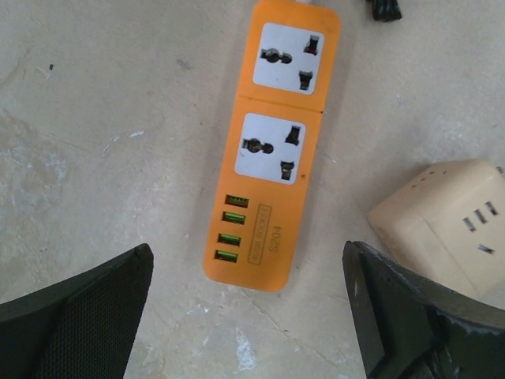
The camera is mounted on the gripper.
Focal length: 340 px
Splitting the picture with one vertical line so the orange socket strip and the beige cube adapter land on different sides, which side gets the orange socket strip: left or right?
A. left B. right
A. left
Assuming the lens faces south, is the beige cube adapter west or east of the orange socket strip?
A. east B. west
B. west
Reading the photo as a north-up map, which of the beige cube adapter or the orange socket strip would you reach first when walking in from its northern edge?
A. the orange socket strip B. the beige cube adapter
A. the orange socket strip
